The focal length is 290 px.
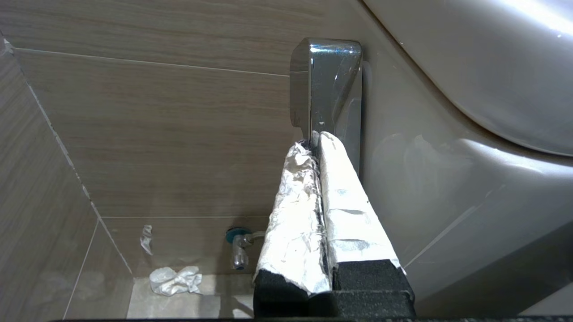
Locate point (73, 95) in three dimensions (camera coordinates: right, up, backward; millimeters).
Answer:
(-246, 77, -328)

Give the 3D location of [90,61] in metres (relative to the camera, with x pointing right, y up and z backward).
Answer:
(-0.207, 0.106, -0.300)

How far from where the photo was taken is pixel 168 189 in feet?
1.684

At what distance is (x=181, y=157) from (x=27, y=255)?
9.03 inches

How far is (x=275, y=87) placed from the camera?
14.80 inches

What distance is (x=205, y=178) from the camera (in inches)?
19.78

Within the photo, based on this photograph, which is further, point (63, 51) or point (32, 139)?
point (32, 139)

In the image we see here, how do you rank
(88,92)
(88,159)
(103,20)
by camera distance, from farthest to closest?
(88,159) > (88,92) > (103,20)

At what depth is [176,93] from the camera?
1.163 feet

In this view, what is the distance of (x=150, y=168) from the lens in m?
0.459

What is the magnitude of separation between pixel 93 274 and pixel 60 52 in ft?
1.321

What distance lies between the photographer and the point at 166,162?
17.89 inches

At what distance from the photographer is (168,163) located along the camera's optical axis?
1.501ft

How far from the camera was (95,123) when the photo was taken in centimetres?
36.6

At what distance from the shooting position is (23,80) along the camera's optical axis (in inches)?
11.98

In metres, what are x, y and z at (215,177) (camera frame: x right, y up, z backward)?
(-0.129, -0.024, -0.503)

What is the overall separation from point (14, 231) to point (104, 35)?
0.896 ft

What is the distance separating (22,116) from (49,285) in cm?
24.2

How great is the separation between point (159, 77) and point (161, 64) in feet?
0.061

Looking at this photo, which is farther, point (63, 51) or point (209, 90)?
point (209, 90)

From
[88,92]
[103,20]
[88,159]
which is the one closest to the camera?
[103,20]

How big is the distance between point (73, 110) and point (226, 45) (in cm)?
20.1
